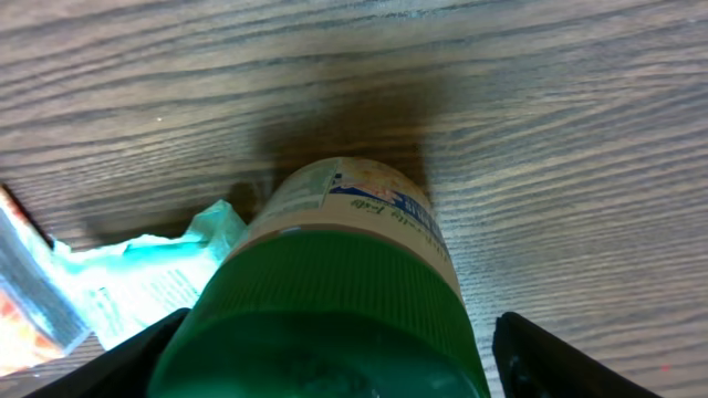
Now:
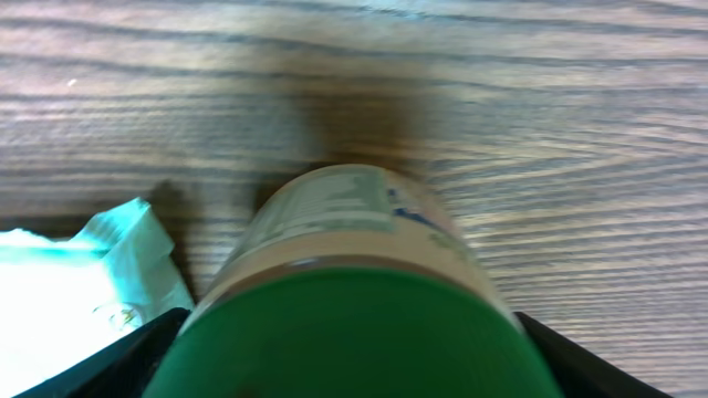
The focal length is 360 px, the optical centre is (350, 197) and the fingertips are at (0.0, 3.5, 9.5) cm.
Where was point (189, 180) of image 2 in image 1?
[255, 180]
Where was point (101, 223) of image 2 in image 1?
[200, 222]
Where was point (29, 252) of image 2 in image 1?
[155, 250]
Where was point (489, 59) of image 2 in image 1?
[485, 36]
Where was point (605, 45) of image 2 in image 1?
[588, 3]
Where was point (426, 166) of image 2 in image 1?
[445, 137]
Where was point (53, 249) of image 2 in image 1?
[172, 244]
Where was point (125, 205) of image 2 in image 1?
[213, 206]
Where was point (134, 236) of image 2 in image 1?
[225, 227]
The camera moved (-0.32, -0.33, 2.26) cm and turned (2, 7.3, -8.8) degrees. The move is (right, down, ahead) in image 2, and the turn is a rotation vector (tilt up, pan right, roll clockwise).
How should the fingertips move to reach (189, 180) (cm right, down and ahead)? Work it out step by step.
Match in image 1: (255, 180)
Lens distortion: small
With the camera's turn undone = (255, 180) rotated by (-2, -7.3, 8.8) degrees = (207, 174)
Shift in x = 207 - 189 = 18 px
Pixels from centre = 207 - 350 = -143 px
Depth = (focal length * move right - pixels from centre * move ahead) / shift = (360 * (-0.32) - (-143) * 2.26) / 18 = (-115.2 - (-323.18)) / 18 = 207.98 / 18 = 11.6 cm
Right of the camera = (x - centre x) * depth / focal length = (189 - 350) * 11.6 / 360 = -5.2 cm
Down from the camera = (y - centre y) * depth / focal length = (180 - 197) * 11.6 / 360 = -0.5 cm
From the fingertips = (right, down, depth) - fingertips = (-5.2, -0.5, 11.6) - (0.0, 3.5, 9.5) = (-5.2, -4.0, 2.1) cm
Is that point where the fingertips would close? no
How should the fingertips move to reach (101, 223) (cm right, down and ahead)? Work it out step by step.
Match in image 1: (200, 222)
Lens distortion: small
With the camera's turn undone = (200, 222) rotated by (-2, -7.3, 8.8) degrees = (139, 208)
Shift in x = 139 - 101 = 38 px
Pixels from centre = 139 - 350 = -211 px
Depth = (focal length * move right - pixels from centre * move ahead) / shift = (360 * (-0.32) - (-211) * 2.26) / 38 = (-115.2 - (-476.86)) / 38 = 361.66 / 38 = 9.5 cm
Right of the camera = (x - centre x) * depth / focal length = (101 - 350) * 9.5 / 360 = -6.6 cm
Down from the camera = (y - centre y) * depth / focal length = (223 - 197) * 9.5 / 360 = 0.7 cm
From the fingertips = (right, down, depth) - fingertips = (-6.6, 0.7, 9.5) - (0.0, 3.5, 9.5) = (-6.6, -2.8, 0.0) cm
Is that point where the fingertips would close? no
